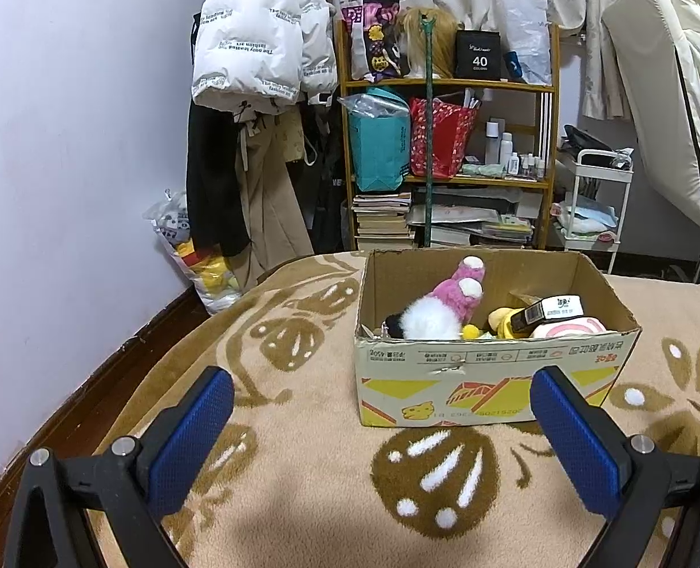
Q: Estimate the camera's range to the white trolley at (x=594, y=198).
A: Roughly 103.5 cm
Q: Check the photo: how much farther is the wooden shelf at (x=483, y=84) than the spot at (x=505, y=403)?
A: Roughly 62.2 cm
Q: How far back from the lens is the white fluffy toy at (x=431, y=320)?
A: Roughly 28.2 cm
Q: Hey, which is nearer the camera, the white puffer jacket at (x=256, y=37) or the pink plush at (x=459, y=292)?
A: The pink plush
Q: How far does the cardboard box at (x=490, y=387) lie from the point of view of this shot?
A: Roughly 26.1 cm
Q: Which one is farther, camera-wise: the yellow toy at (x=504, y=320) or the spot at (x=633, y=40)?
A: The spot at (x=633, y=40)
Q: How far away from the viewer does the spot at (x=288, y=550) sit?
A: Roughly 21.1 cm
Q: Estimate the distance between the camera and the beige flower-patterned blanket at (x=329, y=495).
A: Roughly 25.4 cm
